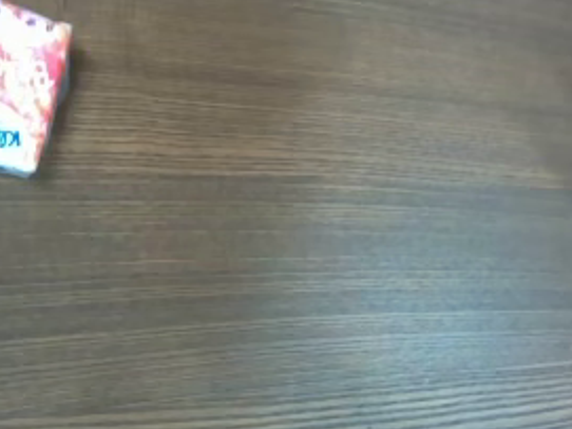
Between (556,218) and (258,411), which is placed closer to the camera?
(258,411)

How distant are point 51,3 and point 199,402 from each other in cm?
21.7

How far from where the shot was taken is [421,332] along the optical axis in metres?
0.418

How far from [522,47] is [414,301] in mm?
203

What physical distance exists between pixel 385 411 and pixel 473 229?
5.18 inches

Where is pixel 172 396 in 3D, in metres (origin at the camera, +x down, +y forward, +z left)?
(0.092, 0.340, 0.058)

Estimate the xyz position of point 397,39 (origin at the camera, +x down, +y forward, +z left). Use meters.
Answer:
(-0.110, 0.443, -0.070)

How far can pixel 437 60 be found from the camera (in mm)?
456

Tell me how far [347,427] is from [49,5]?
277 mm

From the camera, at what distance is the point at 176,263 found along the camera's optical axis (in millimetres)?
352

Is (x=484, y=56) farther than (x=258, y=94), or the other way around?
(x=484, y=56)

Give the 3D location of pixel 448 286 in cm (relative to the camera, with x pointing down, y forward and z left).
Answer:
(4.5, 43.3, -10.0)

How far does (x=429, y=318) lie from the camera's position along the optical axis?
0.423 m

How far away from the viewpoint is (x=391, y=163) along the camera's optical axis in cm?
42.6

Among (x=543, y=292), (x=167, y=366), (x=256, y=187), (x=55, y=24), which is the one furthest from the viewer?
(x=543, y=292)

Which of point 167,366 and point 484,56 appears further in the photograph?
point 484,56

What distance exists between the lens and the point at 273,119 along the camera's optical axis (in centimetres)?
39.2

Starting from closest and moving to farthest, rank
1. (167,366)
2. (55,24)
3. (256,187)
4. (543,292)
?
1. (55,24)
2. (167,366)
3. (256,187)
4. (543,292)

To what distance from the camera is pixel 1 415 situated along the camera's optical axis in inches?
11.86

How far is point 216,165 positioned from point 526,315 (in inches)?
9.21

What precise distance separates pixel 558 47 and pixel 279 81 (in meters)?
0.233

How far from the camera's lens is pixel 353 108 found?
419 millimetres

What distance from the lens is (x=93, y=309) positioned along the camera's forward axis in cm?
32.8
